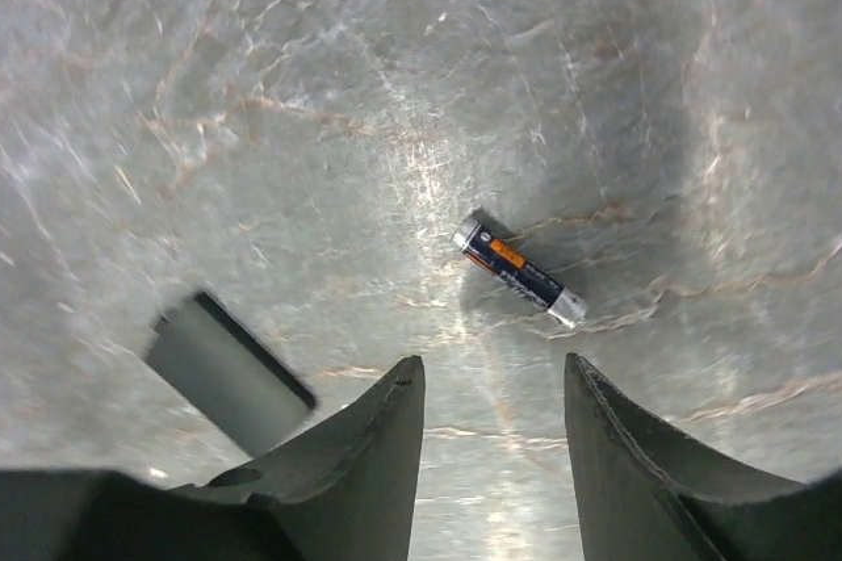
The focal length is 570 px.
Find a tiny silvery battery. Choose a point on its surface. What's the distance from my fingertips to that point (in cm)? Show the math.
Where the fingertips would meet: pixel (493, 369), depth: about 14.9 cm
Tiny silvery battery: pixel (484, 248), depth: about 15.9 cm
Forward = object depth - fingertip depth = 15.9 - 14.9 = 1.0 cm
Right of the fingertips: about -0.3 cm
Down from the fingertips: about -3.2 cm
Total distance = sqrt(forward^2 + right^2 + down^2) = sqrt(1.0^2 + (-0.3)^2 + (-3.2)^2) = 3.4 cm
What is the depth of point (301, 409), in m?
0.20
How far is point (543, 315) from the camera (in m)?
0.17
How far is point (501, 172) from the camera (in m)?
0.15
